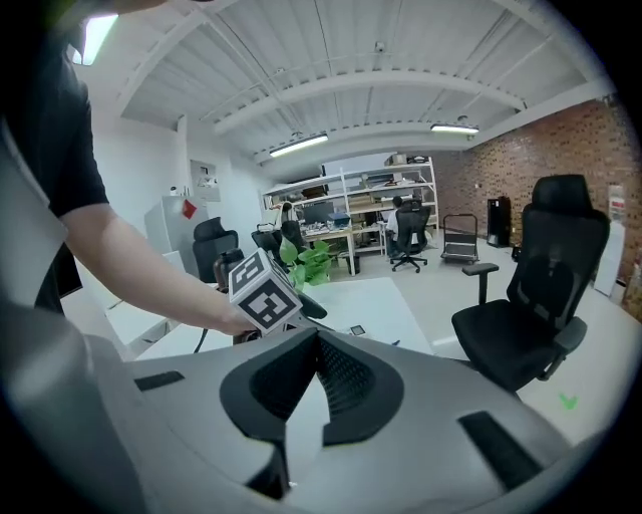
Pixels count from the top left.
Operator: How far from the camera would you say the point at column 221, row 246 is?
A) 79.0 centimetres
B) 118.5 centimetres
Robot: B) 118.5 centimetres
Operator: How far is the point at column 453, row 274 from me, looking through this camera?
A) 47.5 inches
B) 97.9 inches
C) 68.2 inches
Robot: C) 68.2 inches
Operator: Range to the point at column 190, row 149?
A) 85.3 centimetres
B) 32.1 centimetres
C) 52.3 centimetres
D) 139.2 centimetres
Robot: D) 139.2 centimetres
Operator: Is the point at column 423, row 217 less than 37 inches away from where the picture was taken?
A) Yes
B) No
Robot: B) No
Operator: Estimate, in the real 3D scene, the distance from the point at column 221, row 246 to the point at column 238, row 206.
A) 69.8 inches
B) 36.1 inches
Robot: A) 69.8 inches
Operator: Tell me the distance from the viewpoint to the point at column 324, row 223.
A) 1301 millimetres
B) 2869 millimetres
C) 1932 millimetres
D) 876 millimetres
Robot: B) 2869 millimetres
